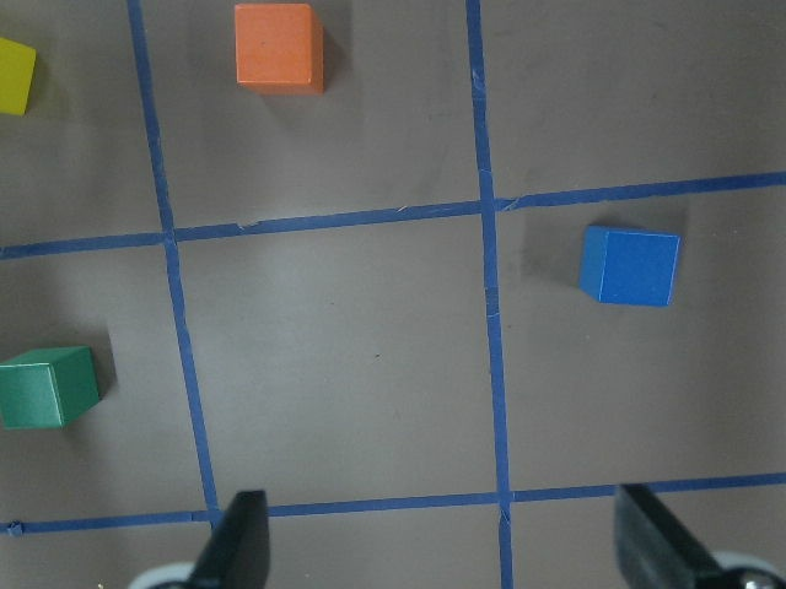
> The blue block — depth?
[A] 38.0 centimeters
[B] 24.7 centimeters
[A] 38.0 centimeters
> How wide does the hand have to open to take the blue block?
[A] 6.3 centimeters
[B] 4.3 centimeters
[A] 6.3 centimeters
